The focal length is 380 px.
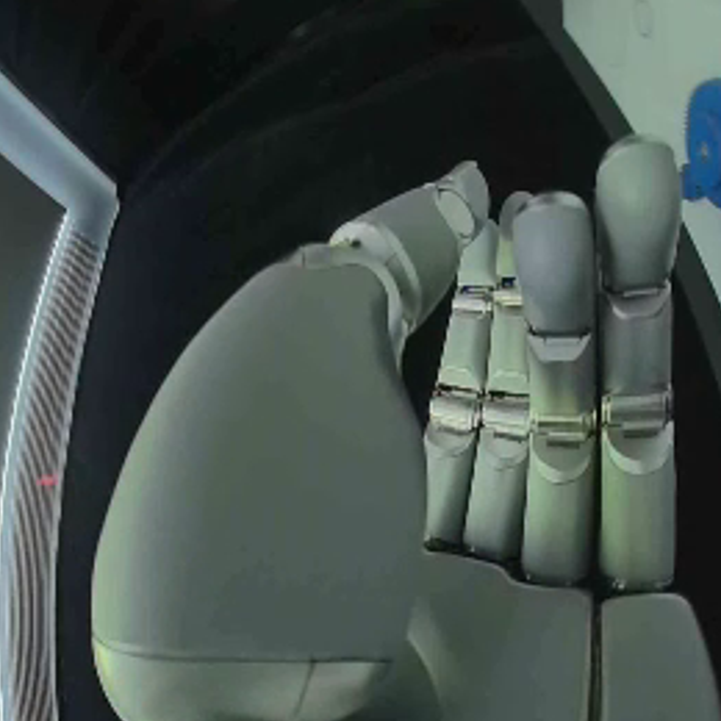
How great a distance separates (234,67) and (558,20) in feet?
4.131

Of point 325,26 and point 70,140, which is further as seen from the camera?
point 70,140

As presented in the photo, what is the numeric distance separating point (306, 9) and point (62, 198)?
3.944 ft

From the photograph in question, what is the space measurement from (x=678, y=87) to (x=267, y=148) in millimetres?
922

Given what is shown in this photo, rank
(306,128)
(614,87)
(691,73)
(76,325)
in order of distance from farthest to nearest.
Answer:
(76,325), (306,128), (614,87), (691,73)

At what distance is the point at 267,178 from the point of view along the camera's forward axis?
86.2 cm

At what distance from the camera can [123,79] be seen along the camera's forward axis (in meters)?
1.199

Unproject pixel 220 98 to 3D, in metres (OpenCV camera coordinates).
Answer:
(-0.512, -0.737, 1.157)

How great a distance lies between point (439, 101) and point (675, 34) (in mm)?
591

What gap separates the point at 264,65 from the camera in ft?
3.530

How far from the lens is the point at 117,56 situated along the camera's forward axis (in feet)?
3.725

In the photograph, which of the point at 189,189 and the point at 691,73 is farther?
the point at 189,189

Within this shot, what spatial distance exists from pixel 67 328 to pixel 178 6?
3.395 ft

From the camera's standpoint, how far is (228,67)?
119.1 centimetres

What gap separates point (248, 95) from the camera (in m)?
1.057

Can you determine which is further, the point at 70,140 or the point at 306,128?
the point at 70,140

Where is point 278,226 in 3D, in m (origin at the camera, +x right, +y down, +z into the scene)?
(-0.183, -0.235, 0.795)

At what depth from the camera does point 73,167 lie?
4.403ft

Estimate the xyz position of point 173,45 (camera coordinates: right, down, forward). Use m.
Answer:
(-0.734, -0.942, 1.132)

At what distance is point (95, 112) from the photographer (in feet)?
4.202

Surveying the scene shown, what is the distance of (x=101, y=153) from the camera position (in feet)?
4.637

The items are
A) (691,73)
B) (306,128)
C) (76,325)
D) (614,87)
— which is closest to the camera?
(691,73)

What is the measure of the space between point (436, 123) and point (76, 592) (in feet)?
4.474
